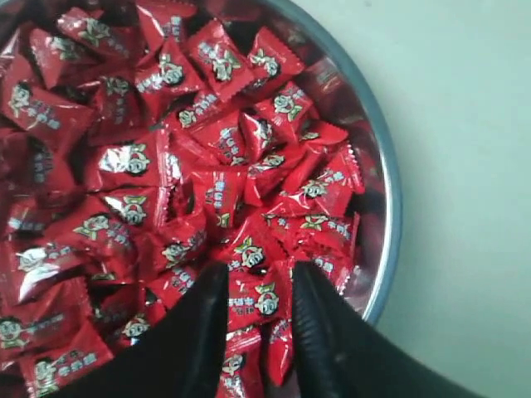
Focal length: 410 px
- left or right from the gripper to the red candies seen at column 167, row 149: Left
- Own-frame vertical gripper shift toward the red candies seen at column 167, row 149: Up
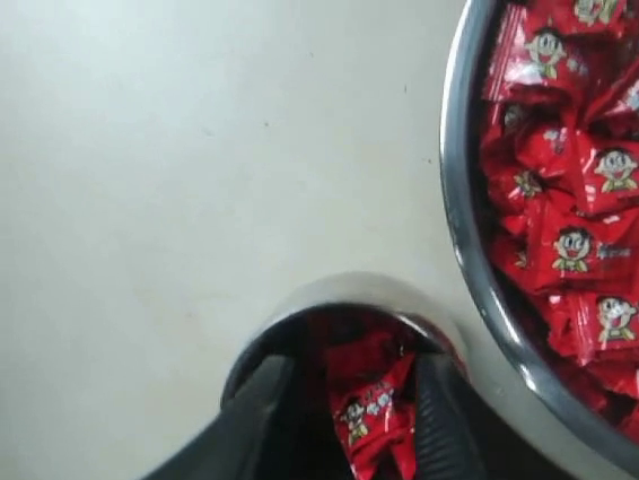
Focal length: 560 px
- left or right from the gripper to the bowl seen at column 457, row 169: Right
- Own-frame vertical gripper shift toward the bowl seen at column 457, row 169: Up
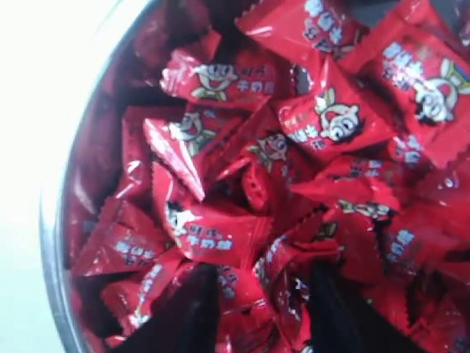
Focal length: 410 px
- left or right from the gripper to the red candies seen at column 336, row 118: Right
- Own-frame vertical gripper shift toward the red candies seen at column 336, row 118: Up
